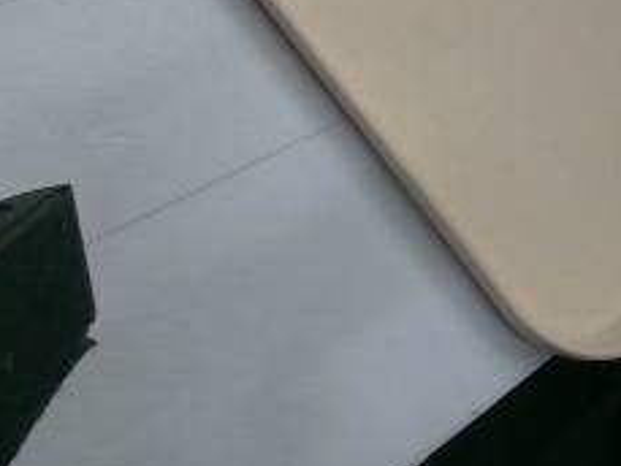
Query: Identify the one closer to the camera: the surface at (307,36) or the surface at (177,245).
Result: The surface at (177,245).
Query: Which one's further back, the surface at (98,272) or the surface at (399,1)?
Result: The surface at (399,1).
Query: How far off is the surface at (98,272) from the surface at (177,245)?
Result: 24 millimetres.
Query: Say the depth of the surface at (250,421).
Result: 161 millimetres.
